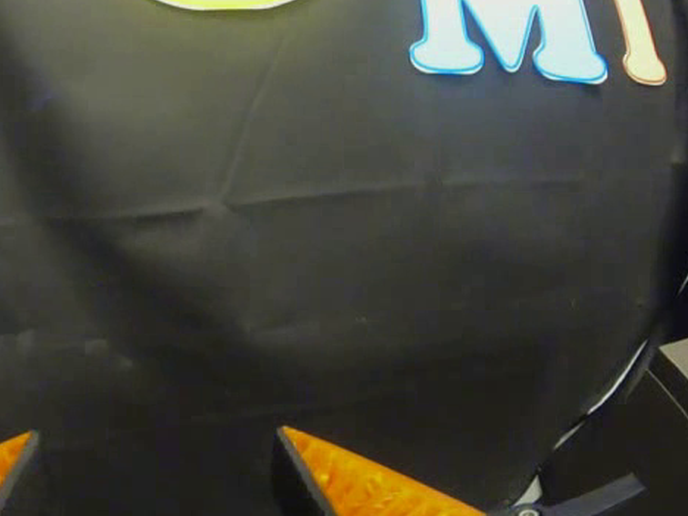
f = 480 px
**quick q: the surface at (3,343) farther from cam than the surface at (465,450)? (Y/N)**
N

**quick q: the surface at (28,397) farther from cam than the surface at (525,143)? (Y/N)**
N

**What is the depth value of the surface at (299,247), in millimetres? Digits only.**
619

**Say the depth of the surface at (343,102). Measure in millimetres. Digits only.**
583

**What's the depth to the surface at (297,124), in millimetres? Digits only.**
570

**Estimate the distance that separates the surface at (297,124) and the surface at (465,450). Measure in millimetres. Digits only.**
760

